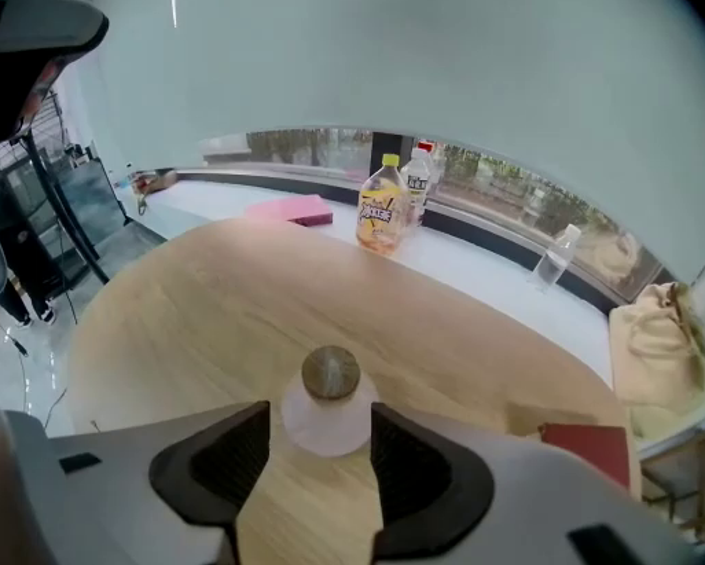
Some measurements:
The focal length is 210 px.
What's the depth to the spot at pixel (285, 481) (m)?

0.116 metres

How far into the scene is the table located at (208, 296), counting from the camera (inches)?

10.1 inches

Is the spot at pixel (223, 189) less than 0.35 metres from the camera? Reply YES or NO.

NO

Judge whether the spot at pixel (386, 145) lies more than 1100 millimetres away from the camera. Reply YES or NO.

NO

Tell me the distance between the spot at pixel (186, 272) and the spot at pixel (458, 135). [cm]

57.6 centimetres

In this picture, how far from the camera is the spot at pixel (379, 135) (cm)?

45.9 centimetres

